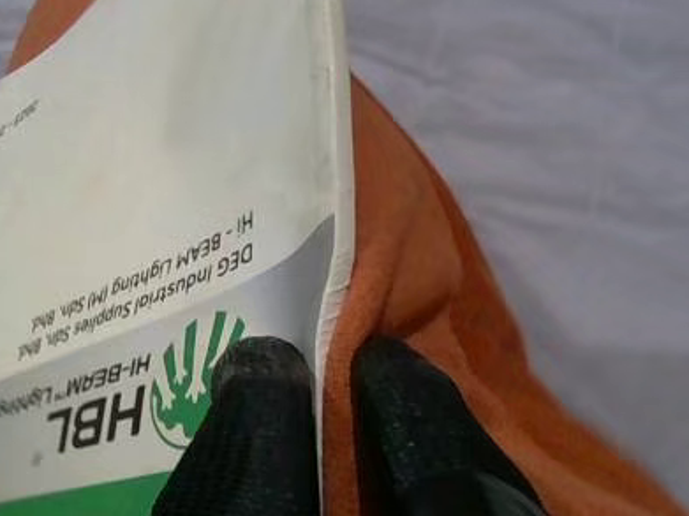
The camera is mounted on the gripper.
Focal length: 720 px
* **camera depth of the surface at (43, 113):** 21.9 cm
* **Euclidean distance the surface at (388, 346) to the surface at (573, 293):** 24.7 cm
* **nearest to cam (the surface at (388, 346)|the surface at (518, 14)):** The surface at (388, 346)
